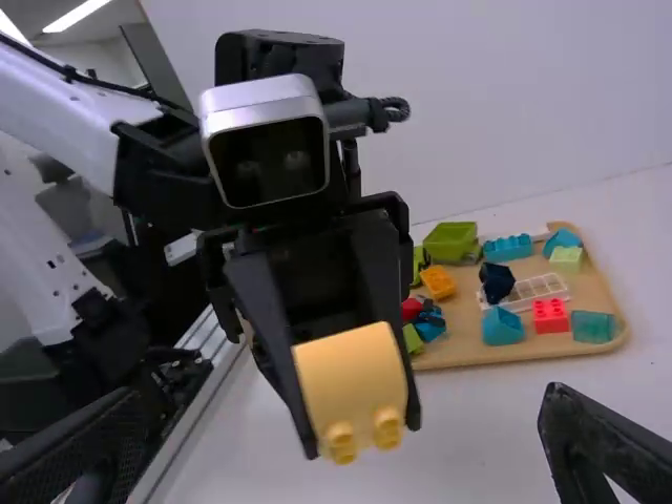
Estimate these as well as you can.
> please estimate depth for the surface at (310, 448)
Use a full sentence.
The surface at (310, 448) has a depth from the camera of 5.3in.
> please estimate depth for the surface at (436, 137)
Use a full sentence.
The surface at (436, 137) has a depth from the camera of 28.2in.
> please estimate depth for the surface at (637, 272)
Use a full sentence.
The surface at (637, 272) has a depth from the camera of 18.3in.
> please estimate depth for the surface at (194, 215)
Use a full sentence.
The surface at (194, 215) has a depth from the camera of 10.2in.
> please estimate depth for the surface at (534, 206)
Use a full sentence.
The surface at (534, 206) has a depth from the camera of 27.1in.
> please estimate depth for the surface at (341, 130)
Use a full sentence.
The surface at (341, 130) has a depth from the camera of 6.2in.
